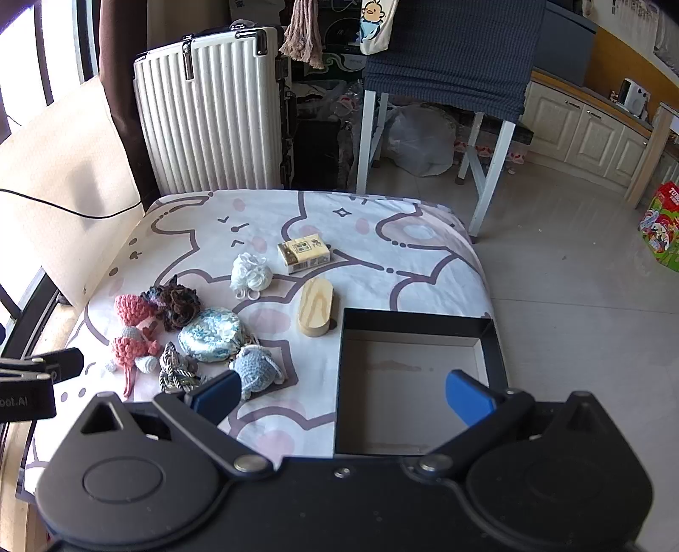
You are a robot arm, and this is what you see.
The picture puts the surface at (248, 294) at a depth of 47.3 cm.
The range from the camera to the surface at (180, 203) is 64.5 cm.
Of the surface at (537, 393) and the surface at (506, 304), nearest the camera position is the surface at (537, 393).
Of the surface at (136, 159) and the surface at (217, 51), the one sitting further away is the surface at (136, 159).
The surface at (304, 49) has a depth from the camera of 40.9 cm.
A string stretched from the surface at (136, 159) to the surface at (537, 393) would measure 108.2 cm.
